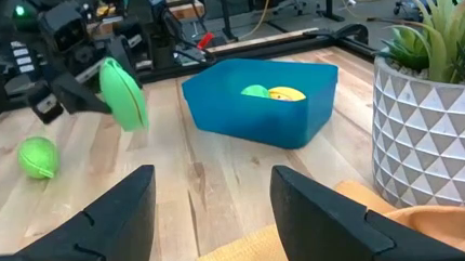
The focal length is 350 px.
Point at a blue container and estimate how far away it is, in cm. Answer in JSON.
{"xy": [278, 122], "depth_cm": 41.2}
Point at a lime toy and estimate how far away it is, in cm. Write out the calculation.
Position in the image: (37, 154)
Opposite edges: (38, 136), (38, 178)
Span in pixels = 178 - 136 = 42 px
Physical span: about 5.5 cm
Depth = focal length * physical span / span in pixels = 350 * 5.5 / 42 = 45.8 cm
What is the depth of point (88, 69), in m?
0.453
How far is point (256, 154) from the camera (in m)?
0.429
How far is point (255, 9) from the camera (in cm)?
460.2
